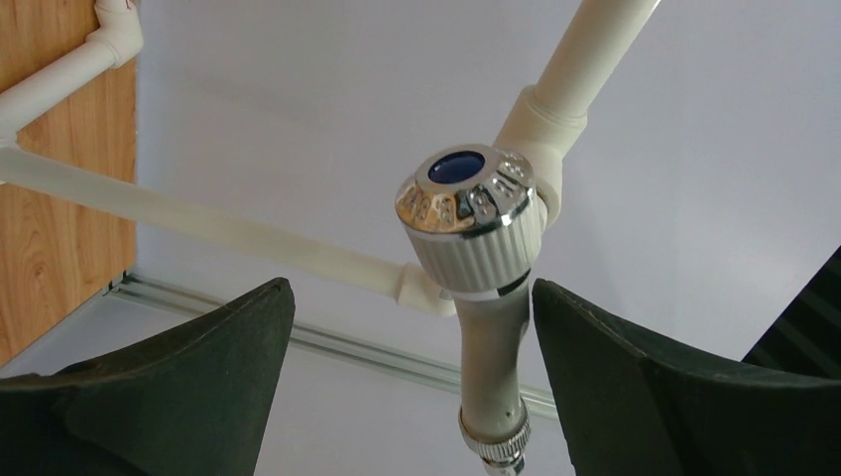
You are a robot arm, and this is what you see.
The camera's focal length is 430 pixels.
How far in front of the end effector tip, along its axis, is the pipe at (45, 176), in centimeters? No need to be exact. Answer: 13 cm
Should the TCP slide left or right to align with the pipe at (45, 176)? Answer: left
